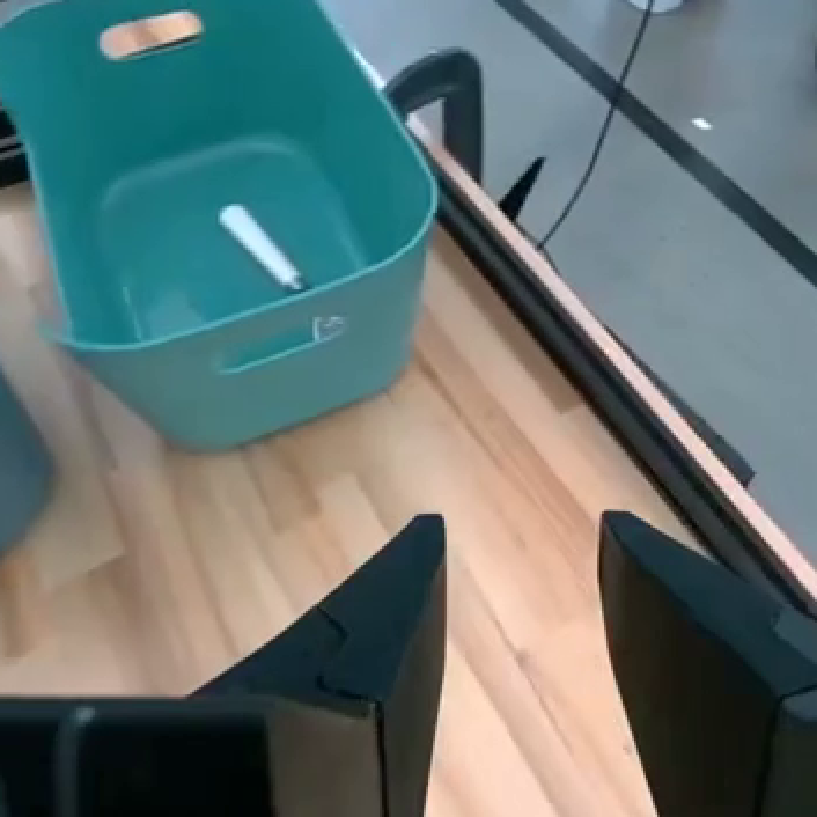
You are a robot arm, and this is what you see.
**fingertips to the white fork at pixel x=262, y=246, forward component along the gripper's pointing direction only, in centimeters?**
Roughly 38.7 cm ahead of the tips.

